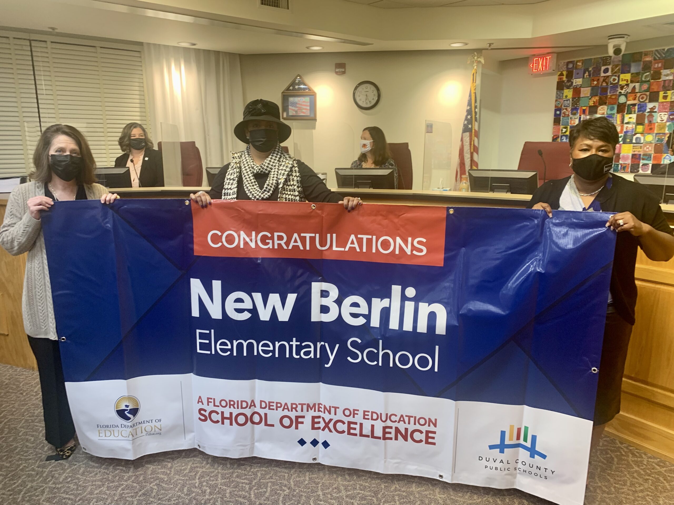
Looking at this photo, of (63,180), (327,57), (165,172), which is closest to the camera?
(63,180)

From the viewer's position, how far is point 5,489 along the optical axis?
6.11 ft

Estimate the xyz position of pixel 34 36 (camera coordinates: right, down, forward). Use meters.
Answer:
(-3.78, -2.70, 5.63)

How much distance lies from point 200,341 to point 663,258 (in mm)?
1828

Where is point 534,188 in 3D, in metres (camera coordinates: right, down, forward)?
(1.44, -0.46, 3.29)

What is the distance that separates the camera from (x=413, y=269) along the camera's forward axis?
5.71ft

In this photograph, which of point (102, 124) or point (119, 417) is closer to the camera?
point (119, 417)

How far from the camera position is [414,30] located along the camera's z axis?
234 inches

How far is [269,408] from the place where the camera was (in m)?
1.90

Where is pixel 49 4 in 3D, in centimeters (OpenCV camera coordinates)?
(-279, -241, 438)

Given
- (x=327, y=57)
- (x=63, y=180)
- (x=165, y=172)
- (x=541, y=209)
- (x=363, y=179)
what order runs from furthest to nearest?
(x=327, y=57)
(x=165, y=172)
(x=363, y=179)
(x=63, y=180)
(x=541, y=209)

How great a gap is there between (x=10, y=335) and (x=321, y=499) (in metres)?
2.45

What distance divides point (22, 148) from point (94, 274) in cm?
508

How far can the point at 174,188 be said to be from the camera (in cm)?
377

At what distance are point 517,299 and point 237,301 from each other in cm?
110

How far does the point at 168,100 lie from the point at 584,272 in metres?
6.43

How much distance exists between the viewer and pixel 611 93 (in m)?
5.81

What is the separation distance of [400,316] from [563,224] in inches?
26.6

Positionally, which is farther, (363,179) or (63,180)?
(363,179)

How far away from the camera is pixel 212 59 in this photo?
6828 millimetres

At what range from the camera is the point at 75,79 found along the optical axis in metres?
6.02

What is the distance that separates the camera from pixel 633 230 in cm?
152

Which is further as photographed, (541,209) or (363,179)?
(363,179)
